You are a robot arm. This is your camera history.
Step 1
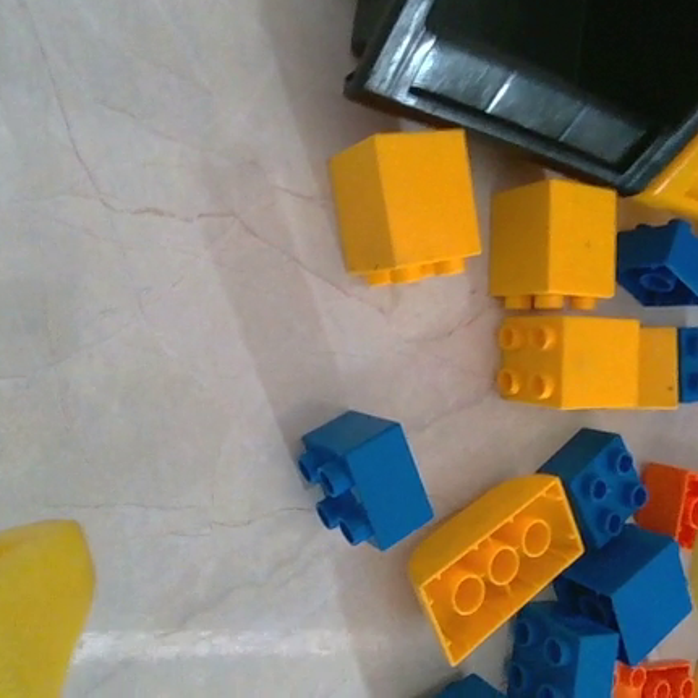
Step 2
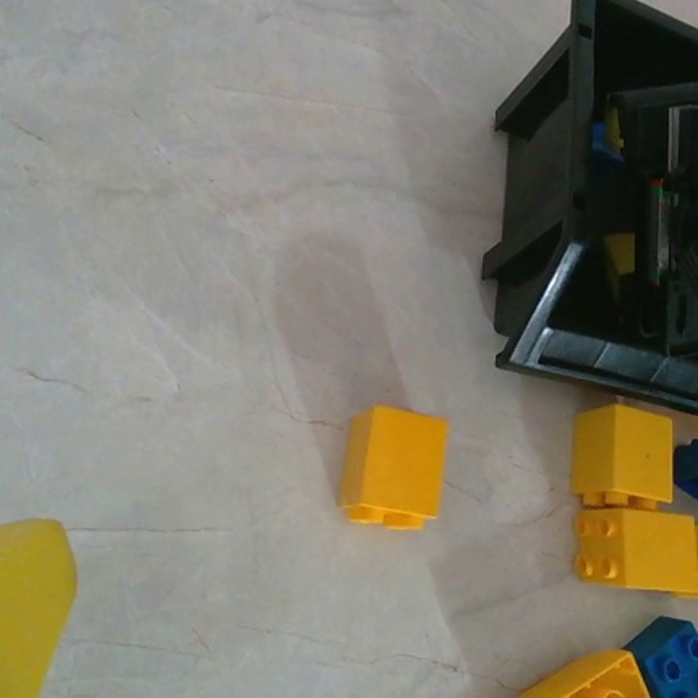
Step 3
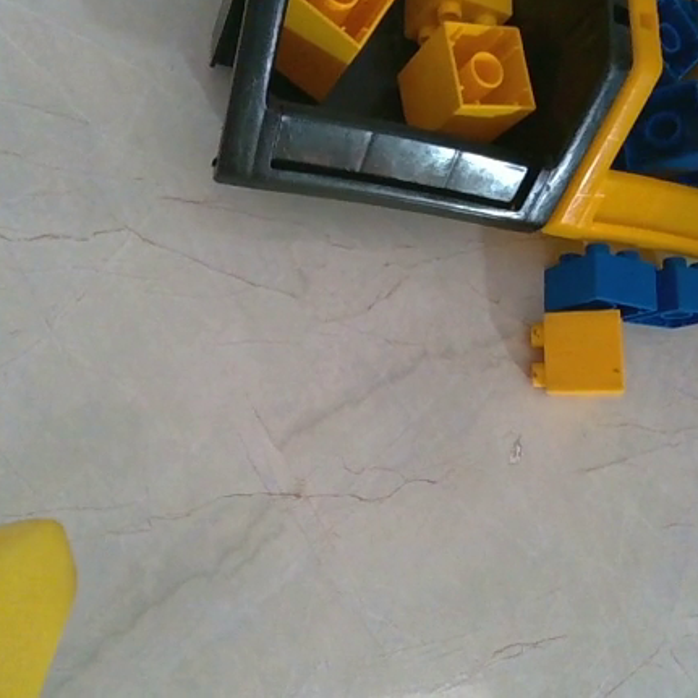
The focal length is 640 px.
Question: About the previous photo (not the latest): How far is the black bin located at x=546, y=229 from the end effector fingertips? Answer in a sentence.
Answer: The Euclidean distance from the gripper fingertips to the black bin located at x=546, y=229 is 19.0 cm.

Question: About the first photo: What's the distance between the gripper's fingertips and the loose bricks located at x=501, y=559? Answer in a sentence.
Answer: The distance separating the loose bricks located at x=501, y=559 from the fingertips is 13.8 cm.

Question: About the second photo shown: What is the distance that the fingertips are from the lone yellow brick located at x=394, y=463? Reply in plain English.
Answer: Distance from the fingertips to the lone yellow brick located at x=394, y=463: 15.0 cm.

